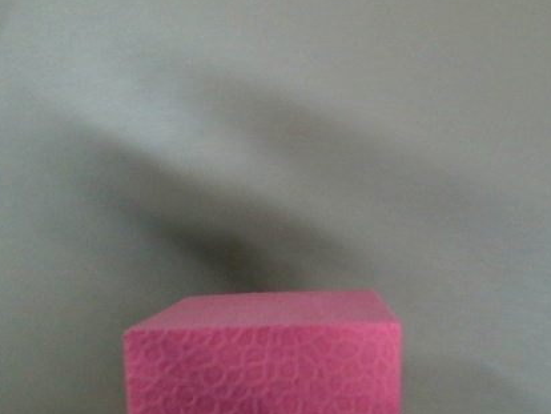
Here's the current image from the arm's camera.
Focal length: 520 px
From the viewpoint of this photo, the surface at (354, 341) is 10.7 centimetres away.
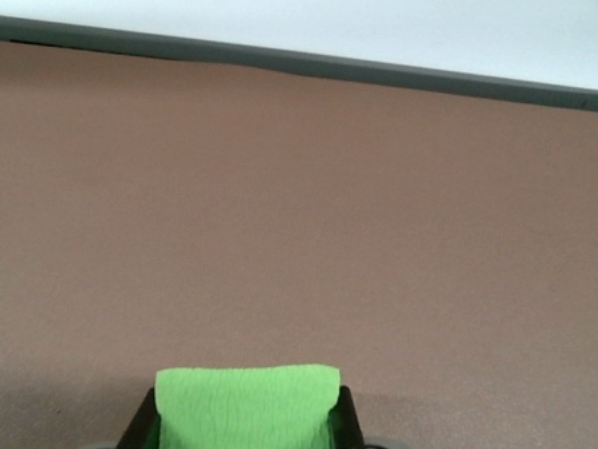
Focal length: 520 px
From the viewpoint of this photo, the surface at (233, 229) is 22.2 centimetres away.
